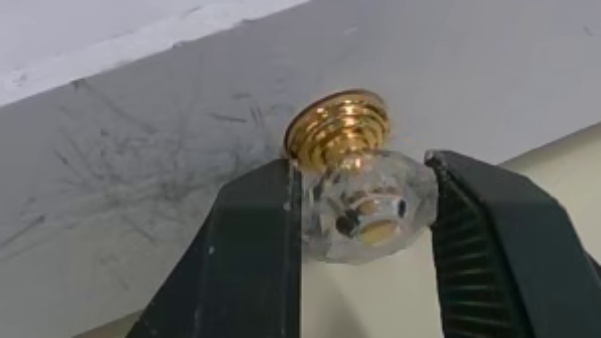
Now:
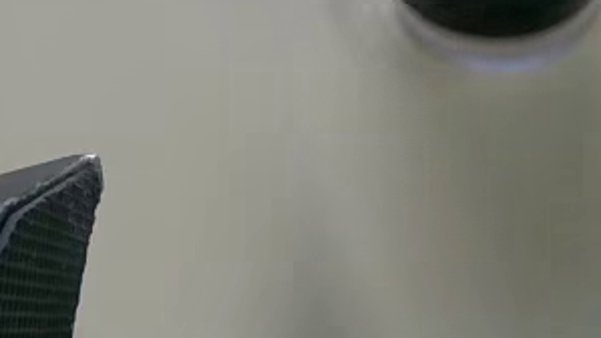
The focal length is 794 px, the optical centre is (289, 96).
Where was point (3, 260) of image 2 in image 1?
on the gripper
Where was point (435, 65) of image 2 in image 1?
out of view
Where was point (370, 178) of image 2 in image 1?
out of view
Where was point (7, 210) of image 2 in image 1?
on the gripper
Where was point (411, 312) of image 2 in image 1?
out of view
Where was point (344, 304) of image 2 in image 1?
out of view
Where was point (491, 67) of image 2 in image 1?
out of view
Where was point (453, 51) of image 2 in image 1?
out of view
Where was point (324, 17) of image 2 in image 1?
out of view
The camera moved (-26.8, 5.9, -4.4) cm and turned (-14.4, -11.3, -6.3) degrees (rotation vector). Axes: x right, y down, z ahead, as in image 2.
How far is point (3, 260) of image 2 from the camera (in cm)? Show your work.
In image 1: it moves with the camera, so can't triangulate
Estimated depth ≈ 6.9 cm
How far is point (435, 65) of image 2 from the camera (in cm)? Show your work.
In image 1: out of view, so can't triangulate
Estimated depth ≈ 19.9 cm
